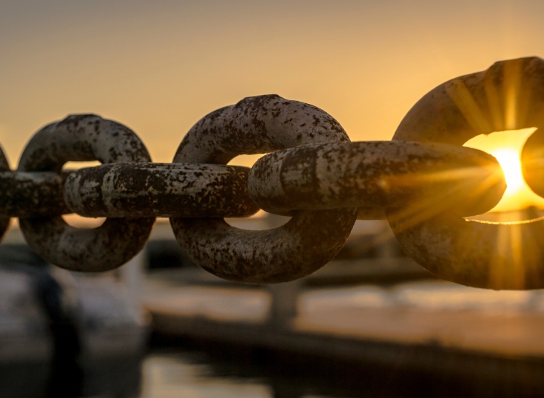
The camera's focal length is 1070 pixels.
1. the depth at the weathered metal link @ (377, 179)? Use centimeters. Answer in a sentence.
The weathered metal link @ (377, 179) lies at roughly 49.4 centimeters from the camera.
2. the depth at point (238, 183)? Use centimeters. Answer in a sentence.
Point (238, 183) lies at roughly 59.0 centimeters from the camera.
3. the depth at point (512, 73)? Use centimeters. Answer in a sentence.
Point (512, 73) lies at roughly 51.8 centimeters from the camera.
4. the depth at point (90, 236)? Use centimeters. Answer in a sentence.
Point (90, 236) lies at roughly 64.3 centimeters from the camera.
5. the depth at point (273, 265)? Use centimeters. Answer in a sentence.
Point (273, 265) lies at roughly 54.7 centimeters from the camera.
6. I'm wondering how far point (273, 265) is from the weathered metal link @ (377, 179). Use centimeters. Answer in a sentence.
The weathered metal link @ (377, 179) and point (273, 265) sit about 8.4 centimeters from each other.
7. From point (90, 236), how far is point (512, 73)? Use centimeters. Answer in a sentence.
In the real scene, point (90, 236) and point (512, 73) are separated by 27.2 centimeters, point to point.
